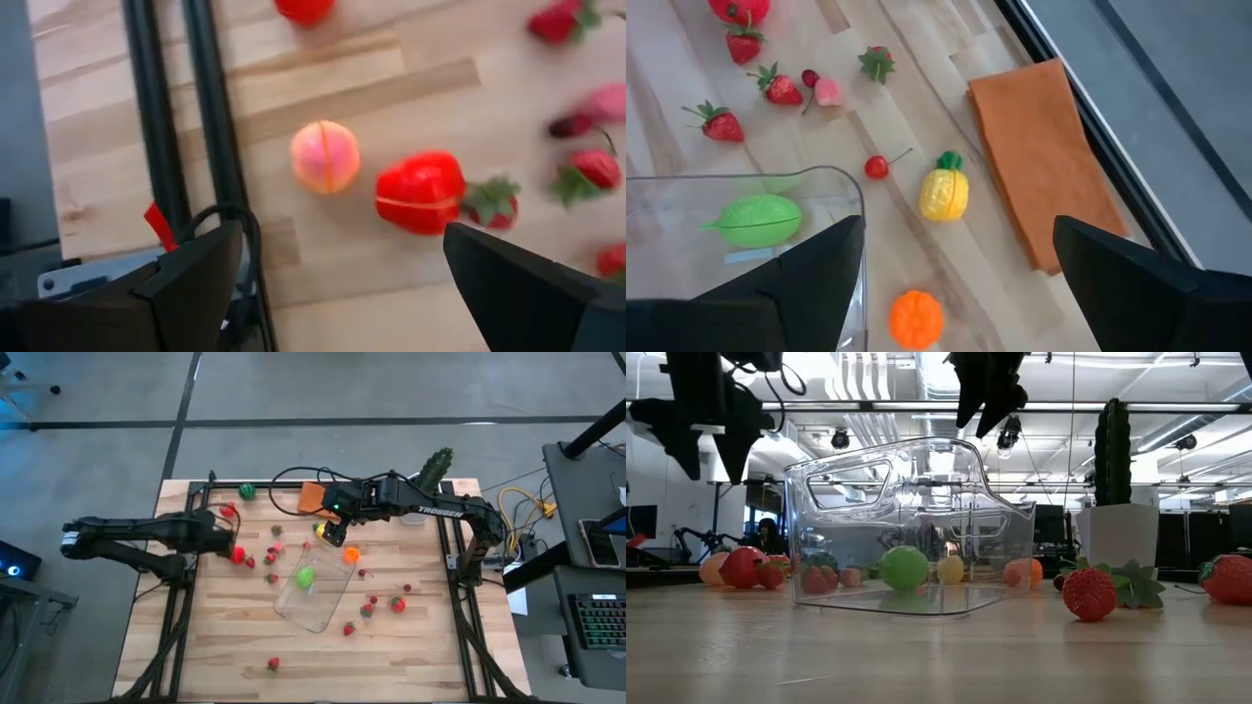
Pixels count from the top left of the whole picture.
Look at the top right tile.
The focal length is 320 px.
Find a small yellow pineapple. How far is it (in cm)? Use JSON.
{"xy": [946, 193], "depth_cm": 31.2}
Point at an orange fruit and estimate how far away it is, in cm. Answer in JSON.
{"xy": [917, 319], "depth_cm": 29.1}
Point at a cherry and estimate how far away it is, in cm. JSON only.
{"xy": [878, 166], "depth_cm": 33.2}
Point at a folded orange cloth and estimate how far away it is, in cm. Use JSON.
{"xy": [1042, 158], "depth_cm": 37.0}
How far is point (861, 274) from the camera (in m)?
0.327
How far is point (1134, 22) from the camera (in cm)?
156.4
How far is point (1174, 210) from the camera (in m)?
1.377
